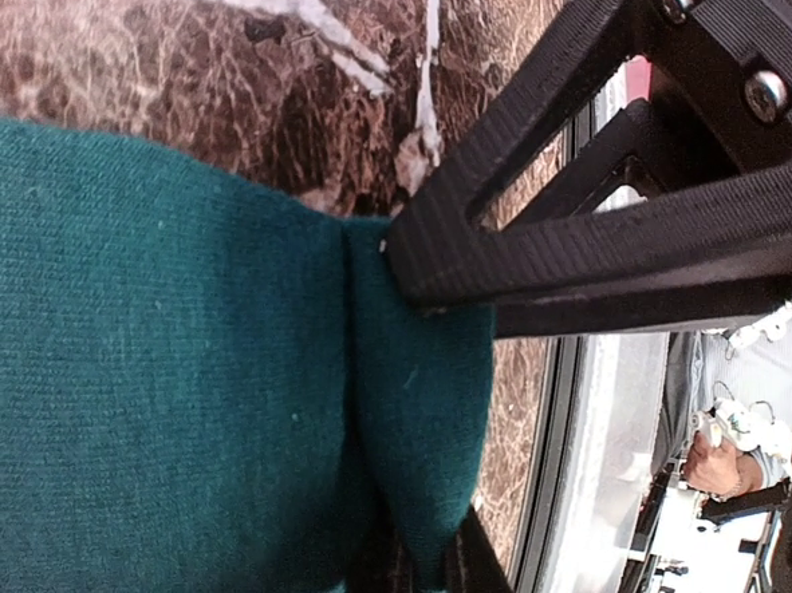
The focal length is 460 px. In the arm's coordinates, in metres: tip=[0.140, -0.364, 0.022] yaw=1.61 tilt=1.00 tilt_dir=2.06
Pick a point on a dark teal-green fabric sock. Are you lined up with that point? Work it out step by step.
Dark teal-green fabric sock: at (224, 388)
Going straight down, the gripper lands at: (405, 505)
Gap right in the image ≈ -0.041 m
Gap up in the image ≈ 0.038 m
Image right, in the arm's axes = (cos(yaw), sin(yaw)) = (cos(1.61), sin(1.61)) = (-0.039, 0.999)
Image up, in the arm's axes = (-sin(yaw), cos(yaw)) = (-0.999, -0.039)
Move = gap right × image right + gap up × image up = -0.041 × (-0.039, 0.999) + 0.038 × (-0.999, -0.039) = (-0.036, -0.042) m
Goal = tip + move = (0.140, -0.364) + (-0.036, -0.042) = (0.104, -0.406) m
Distance to move = √((-0.036)² + (-0.042)²) = 0.055 m
Lined up (within 0.02 m)? 0.055 ≥ 0.02, so no
